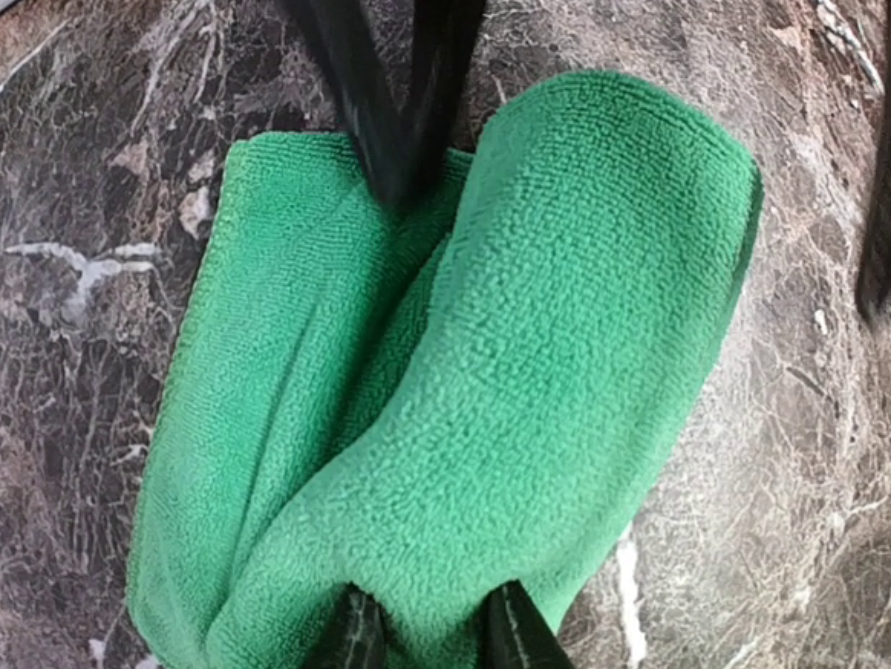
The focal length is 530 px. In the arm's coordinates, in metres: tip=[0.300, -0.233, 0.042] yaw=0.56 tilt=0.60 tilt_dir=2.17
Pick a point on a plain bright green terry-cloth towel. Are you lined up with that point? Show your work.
Plain bright green terry-cloth towel: pixel (426, 411)
Where the gripper would land if lowered vertically: (434, 598)
Error right in the picture: about 0.001 m
Error up in the picture: about 0.037 m
Picture right, in the arm's axes = (cos(yaw), sin(yaw)) = (cos(0.56), sin(0.56)) = (0.847, 0.531)
Picture up, in the arm's axes = (-sin(yaw), cos(yaw)) = (-0.531, 0.847)
Move = error right * picture right + error up * picture up = 0.001 * (0.847, 0.531) + 0.037 * (-0.531, 0.847) = (-0.019, 0.032) m
Target = tip + move = (0.300, -0.233) + (-0.019, 0.032) = (0.281, -0.201) m
Length of the move = sqrt((-0.019)^2 + 0.032^2) = 0.037 m
Lined up (within 0.02 m)? 0.037 >= 0.02, so no
